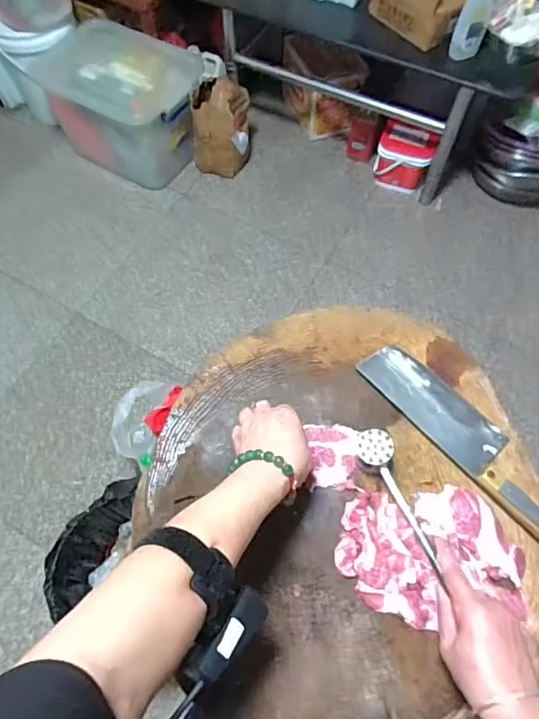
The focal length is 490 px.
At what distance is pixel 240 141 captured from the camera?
170.4 centimetres

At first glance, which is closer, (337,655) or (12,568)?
(337,655)

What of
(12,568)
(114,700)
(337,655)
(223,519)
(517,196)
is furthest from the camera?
(517,196)

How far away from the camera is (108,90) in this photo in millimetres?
1553

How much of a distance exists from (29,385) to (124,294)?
0.393 metres

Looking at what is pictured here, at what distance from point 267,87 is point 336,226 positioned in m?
0.778

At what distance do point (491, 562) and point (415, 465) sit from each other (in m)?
0.122

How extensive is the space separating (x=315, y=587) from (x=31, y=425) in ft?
3.703

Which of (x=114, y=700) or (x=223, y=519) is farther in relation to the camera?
(x=223, y=519)

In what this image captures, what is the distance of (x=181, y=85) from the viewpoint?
158.2 centimetres

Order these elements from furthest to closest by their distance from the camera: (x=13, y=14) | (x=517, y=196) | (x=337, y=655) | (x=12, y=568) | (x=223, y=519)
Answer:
(x=517, y=196) > (x=13, y=14) > (x=12, y=568) > (x=337, y=655) > (x=223, y=519)

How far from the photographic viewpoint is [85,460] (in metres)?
1.350

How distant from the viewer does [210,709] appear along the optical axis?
0.462m

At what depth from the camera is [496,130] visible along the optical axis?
1.653 meters

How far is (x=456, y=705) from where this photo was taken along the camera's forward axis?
0.459m

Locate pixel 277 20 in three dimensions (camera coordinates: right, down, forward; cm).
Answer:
(2.6, -107.9, 156.3)

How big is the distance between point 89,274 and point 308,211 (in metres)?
0.767

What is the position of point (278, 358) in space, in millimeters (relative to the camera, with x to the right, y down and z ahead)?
(12, -2, 627)

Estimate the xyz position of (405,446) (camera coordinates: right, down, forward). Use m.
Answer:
(0.158, 0.101, 0.573)

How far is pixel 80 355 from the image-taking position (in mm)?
1475

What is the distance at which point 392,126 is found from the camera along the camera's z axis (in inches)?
65.75

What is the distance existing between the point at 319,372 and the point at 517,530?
0.279 metres
